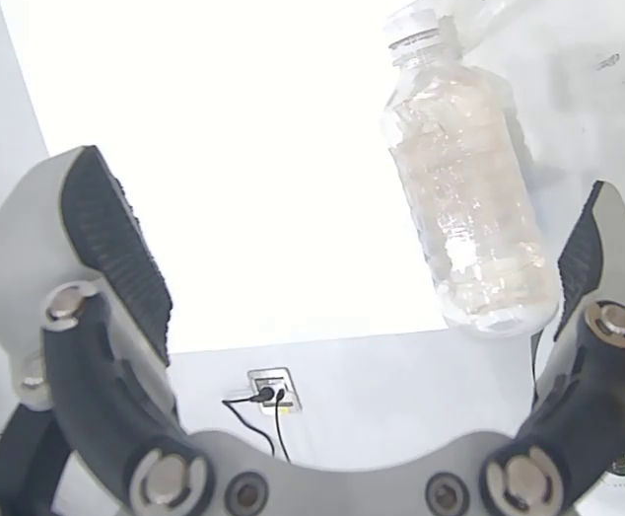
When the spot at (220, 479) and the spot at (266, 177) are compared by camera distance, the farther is the spot at (266, 177).
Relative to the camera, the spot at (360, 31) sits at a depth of 10.8 inches.
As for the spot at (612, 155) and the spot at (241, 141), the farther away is the spot at (241, 141).
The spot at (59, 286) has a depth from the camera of 3.7 inches.
